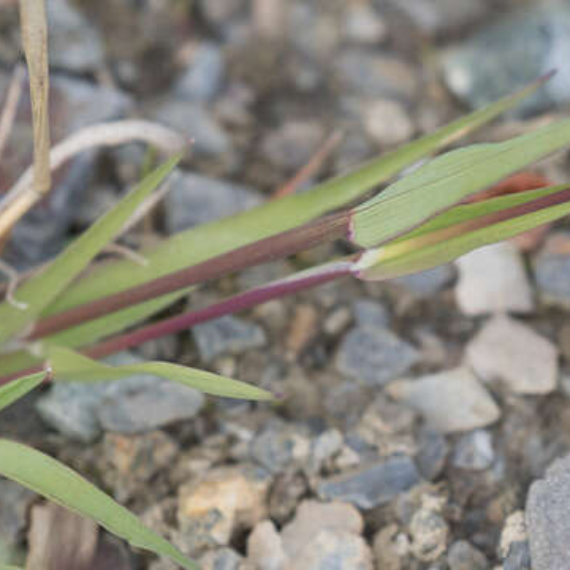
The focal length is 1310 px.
The depth at the narrow grass leaf at 273,214 is 6 inches.
In camera coordinates, the small pebble at 448,399 has a depth of 6 inches.
